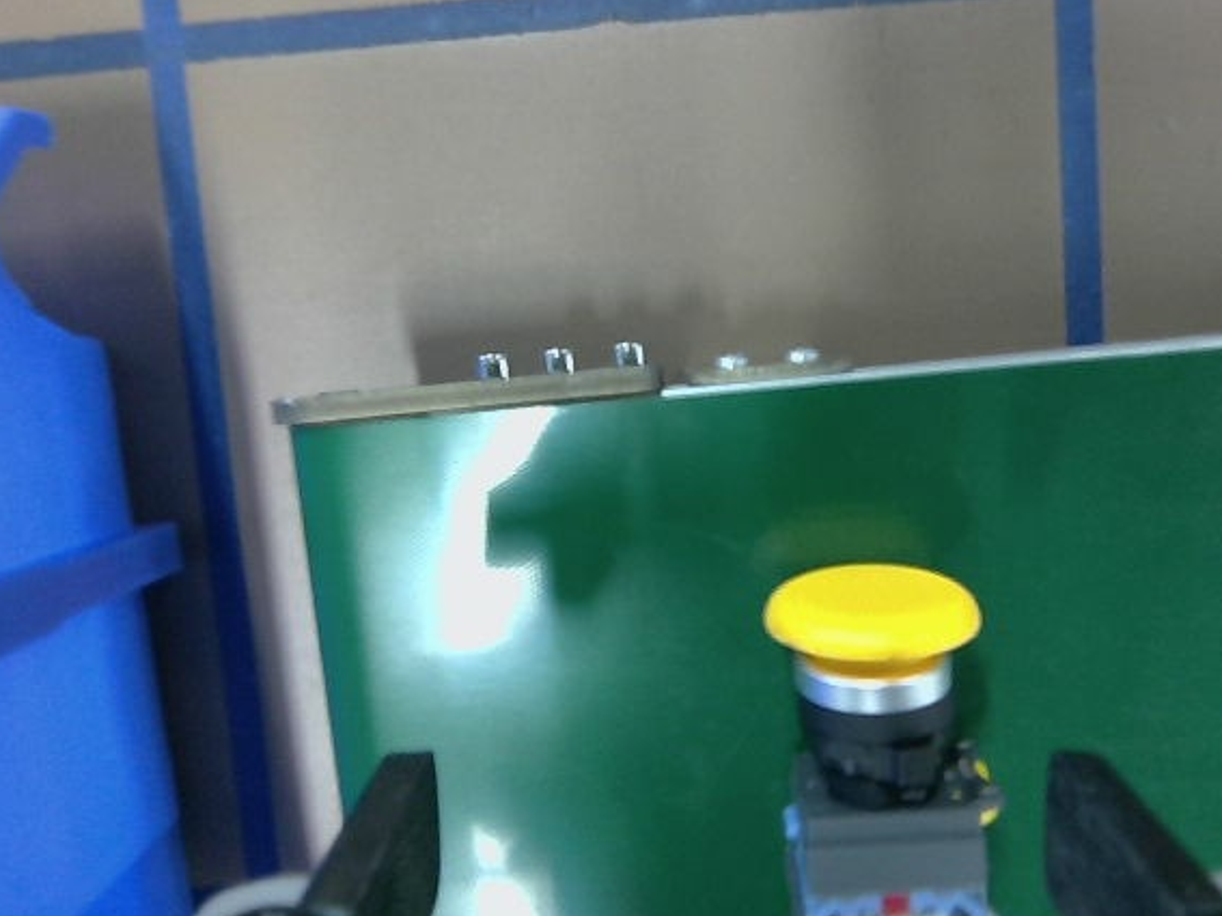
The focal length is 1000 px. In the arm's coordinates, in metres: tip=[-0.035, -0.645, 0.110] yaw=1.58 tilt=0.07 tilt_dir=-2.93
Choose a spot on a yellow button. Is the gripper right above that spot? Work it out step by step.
Yellow button: at (867, 619)
Going straight down, the gripper lands at: (738, 678)
Error right in the picture ≈ 0.026 m
Error up in the picture ≈ 0.014 m
Picture right, in the arm's axes = (cos(yaw), sin(yaw)) = (cos(1.58), sin(1.58)) = (-0.009, 1.000)
Picture up, in the arm's axes = (-sin(yaw), cos(yaw)) = (-1.000, -0.009)
Move = error right × picture right + error up × picture up = 0.026 × (-0.009, 1.000) + 0.014 × (-1.000, -0.009) = (-0.014, 0.026) m
New position = tip + move = (-0.035, -0.645) + (-0.014, 0.026) = (-0.049, -0.619) m
Distance to move = √((-0.014)² + 0.026²) = 0.030 m
Lined up (within 0.02 m)? 0.030 ≥ 0.02, so no
